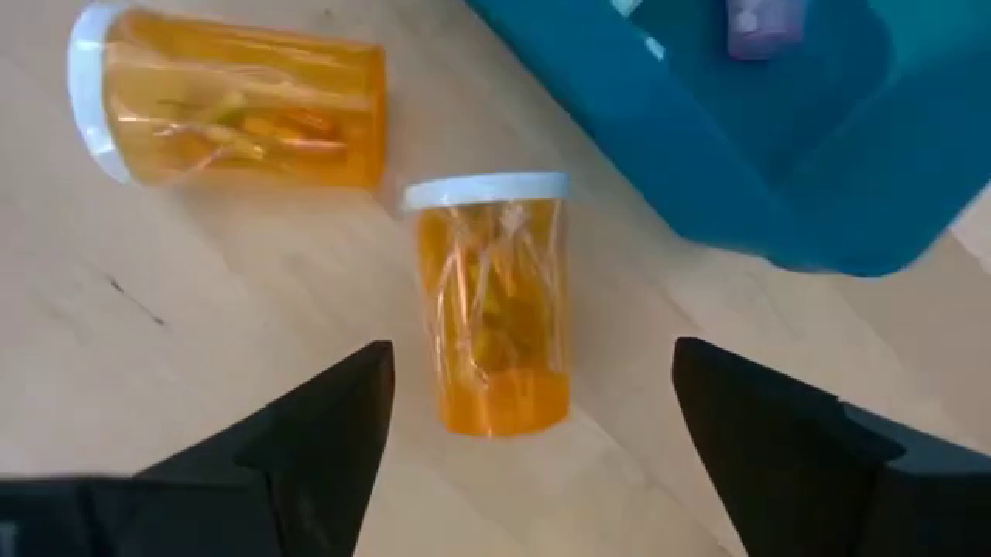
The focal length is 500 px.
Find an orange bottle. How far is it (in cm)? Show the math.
Location: (494, 302)
Edge pixels: (485, 175), (487, 435)
Apparent size = √((487 − 485)² + (435 − 175)²) = 260 px
Actual size ≈ 6.6 cm
Depth = focal length × actual size ÷ apparent size = 500 × 6.6 ÷ 260 = 12.7 cm
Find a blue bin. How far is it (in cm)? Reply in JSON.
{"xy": [805, 140], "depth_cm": 17.2}
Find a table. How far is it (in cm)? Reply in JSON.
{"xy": [185, 386], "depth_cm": 15.2}
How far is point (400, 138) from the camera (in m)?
0.159
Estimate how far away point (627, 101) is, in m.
0.122
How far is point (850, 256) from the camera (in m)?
0.120
